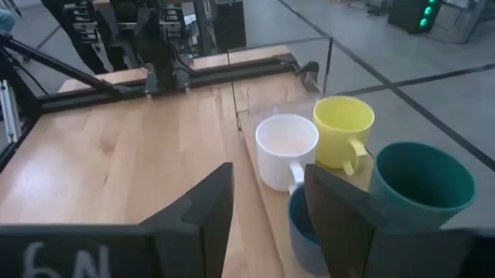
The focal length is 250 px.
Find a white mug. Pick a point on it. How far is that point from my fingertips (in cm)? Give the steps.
Where the fingertips would meet: pixel (270, 179), depth ~ 10.9 cm
White mug: pixel (286, 145), depth ~ 35.4 cm
Ahead = object depth - fingertip depth = 35.4 - 10.9 = 24.5 cm
Right of the fingertips ~ 4.6 cm
Down from the fingertips ~ -0.7 cm
Total distance = sqrt(ahead**2 + right**2 + down**2) = sqrt(24.5**2 + 4.6**2 + (-0.7)**2) = 24.9 cm
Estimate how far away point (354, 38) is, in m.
2.885
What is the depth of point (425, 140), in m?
1.604
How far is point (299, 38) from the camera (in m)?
3.002
